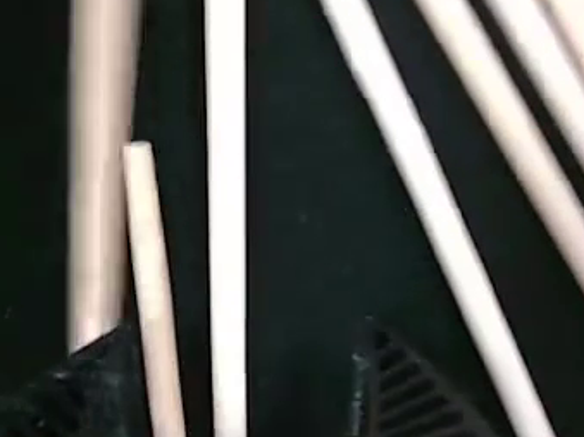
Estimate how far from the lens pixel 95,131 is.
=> 12.0 cm, roughly.
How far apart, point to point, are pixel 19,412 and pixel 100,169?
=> Around 4.0 cm.
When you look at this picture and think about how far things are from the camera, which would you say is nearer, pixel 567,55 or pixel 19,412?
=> It's pixel 19,412.
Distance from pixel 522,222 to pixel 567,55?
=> It's about 2.7 cm.
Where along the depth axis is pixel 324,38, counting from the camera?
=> Its depth is about 12.1 cm.
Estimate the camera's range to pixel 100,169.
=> Roughly 12.1 cm from the viewpoint.
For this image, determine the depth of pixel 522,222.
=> The depth is 13.6 cm.
